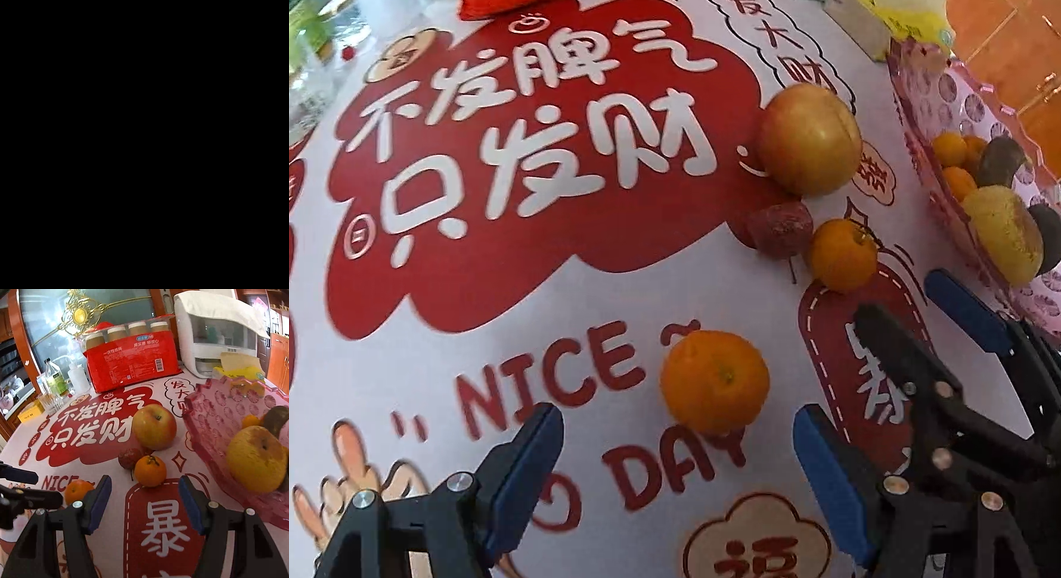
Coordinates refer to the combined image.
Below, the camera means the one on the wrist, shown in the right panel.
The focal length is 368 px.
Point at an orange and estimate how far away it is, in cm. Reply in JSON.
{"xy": [714, 381], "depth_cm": 14.0}
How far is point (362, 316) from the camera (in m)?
0.152
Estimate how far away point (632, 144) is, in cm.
19.9
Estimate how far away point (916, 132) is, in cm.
15.3
